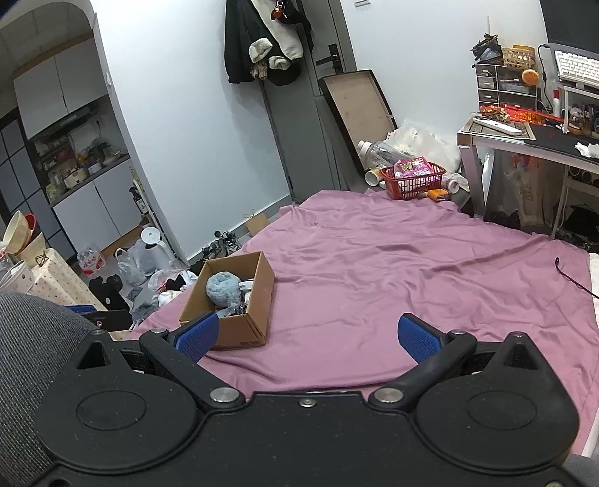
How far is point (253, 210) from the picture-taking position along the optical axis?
76.00 inches

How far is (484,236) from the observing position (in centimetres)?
58.4

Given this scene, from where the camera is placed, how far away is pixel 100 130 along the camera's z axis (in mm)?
2180

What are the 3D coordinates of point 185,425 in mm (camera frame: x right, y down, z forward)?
(-24, 35, 43)

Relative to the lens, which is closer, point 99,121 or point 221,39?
point 221,39

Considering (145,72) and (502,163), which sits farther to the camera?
(145,72)

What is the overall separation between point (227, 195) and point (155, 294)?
783mm

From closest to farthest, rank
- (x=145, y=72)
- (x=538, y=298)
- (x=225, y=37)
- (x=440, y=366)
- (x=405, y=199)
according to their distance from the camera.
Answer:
(x=440, y=366) → (x=538, y=298) → (x=405, y=199) → (x=145, y=72) → (x=225, y=37)

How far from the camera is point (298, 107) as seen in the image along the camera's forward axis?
157.7 cm

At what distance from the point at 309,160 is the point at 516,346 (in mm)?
1830

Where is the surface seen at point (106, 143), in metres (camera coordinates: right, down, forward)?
(-2.085, -1.072, 2.183)

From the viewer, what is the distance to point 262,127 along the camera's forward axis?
1.784 m

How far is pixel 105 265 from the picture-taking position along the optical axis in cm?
210.2

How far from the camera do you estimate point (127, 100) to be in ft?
3.706

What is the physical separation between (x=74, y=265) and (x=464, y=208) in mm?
3415

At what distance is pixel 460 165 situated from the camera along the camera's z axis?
980mm

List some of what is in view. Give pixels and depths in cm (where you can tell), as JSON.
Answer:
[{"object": "cardboard box", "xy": [258, 296], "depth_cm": 55.1}, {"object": "grey sleeve", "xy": [34, 330]}, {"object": "rolled light-blue fluffy cloth", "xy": [223, 287], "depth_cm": 60.6}, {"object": "purple bedsheet", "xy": [412, 262], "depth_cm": 58.7}, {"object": "red basket", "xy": [412, 179], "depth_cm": 82.2}]

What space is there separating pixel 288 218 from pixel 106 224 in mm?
2271
